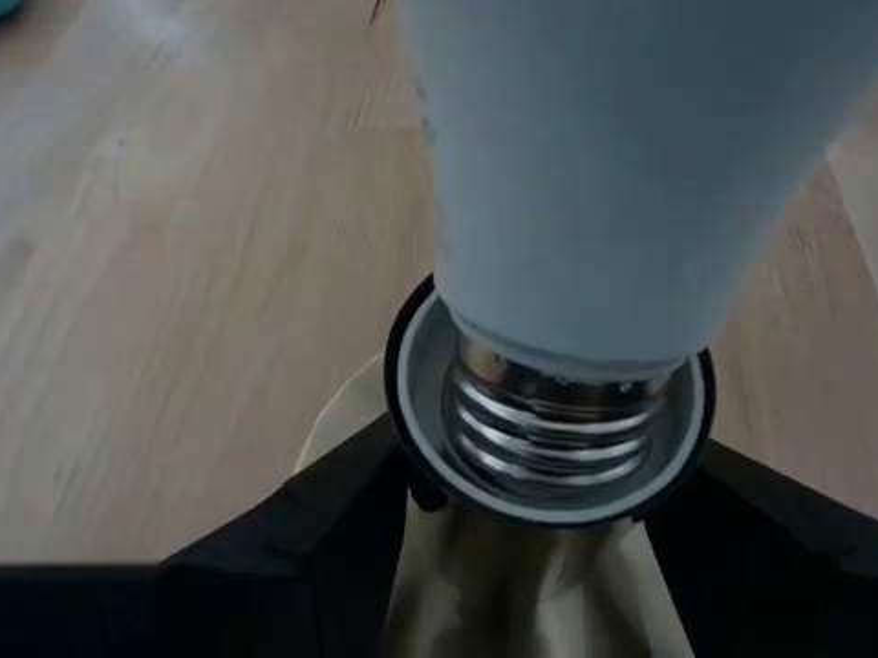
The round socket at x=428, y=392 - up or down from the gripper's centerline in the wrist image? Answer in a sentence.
For the fingers to point right at the round socket at x=428, y=392, the wrist-cam view says move up.
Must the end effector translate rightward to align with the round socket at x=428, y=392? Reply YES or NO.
NO
